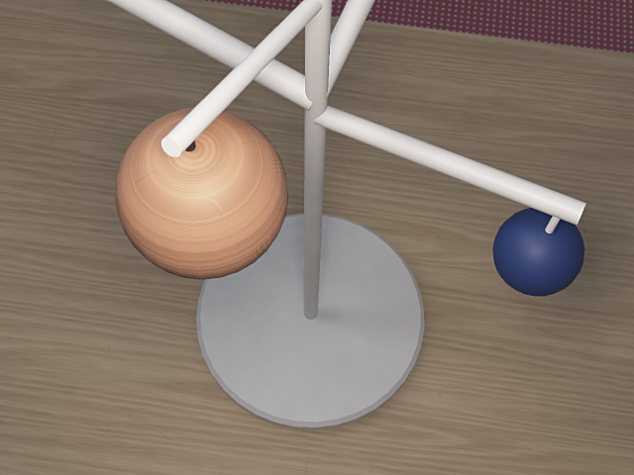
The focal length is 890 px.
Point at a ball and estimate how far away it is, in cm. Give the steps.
Location: (537, 253)
Edges: (495, 238), (579, 271)
Apparent span = sqrt((579 - 495)^2 + (271 - 238)^2) = 90 px
Physical span: about 3.8 cm
Distance from the camera = focal length * physical span / apparent span = 890 * 3.8 / 90 = 37.6 cm
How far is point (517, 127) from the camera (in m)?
0.699
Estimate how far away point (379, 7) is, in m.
1.810
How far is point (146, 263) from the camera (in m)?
0.643
